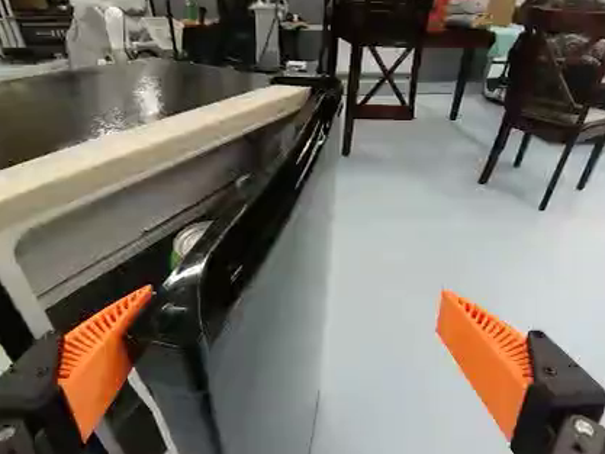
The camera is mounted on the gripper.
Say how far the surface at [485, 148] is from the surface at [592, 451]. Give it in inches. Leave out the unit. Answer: 109
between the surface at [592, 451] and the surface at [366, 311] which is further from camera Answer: surface at [366, 311]
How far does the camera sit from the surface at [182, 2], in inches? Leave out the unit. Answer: 114
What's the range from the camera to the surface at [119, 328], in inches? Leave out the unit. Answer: 6
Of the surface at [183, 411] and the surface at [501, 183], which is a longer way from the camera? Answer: surface at [501, 183]
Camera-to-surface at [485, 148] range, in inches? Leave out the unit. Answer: 98
